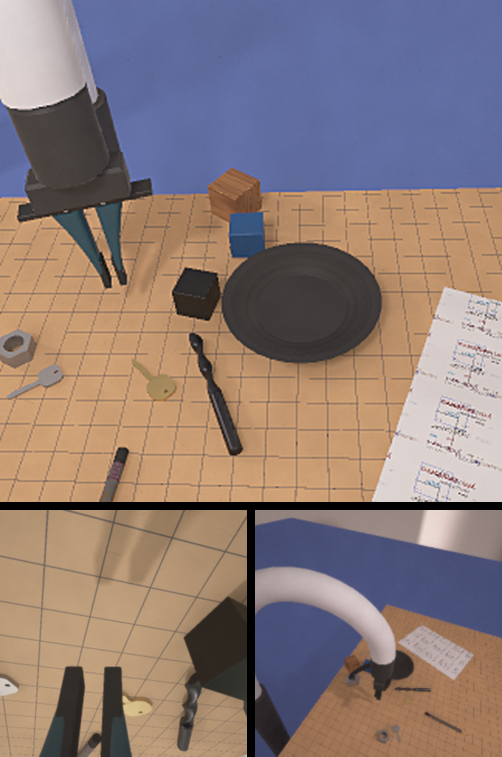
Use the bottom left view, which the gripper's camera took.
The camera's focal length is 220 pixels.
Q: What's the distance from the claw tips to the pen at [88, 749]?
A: 18.9 cm.
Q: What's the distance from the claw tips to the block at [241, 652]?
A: 6.8 cm.
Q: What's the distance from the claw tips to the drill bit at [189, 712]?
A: 13.4 cm.
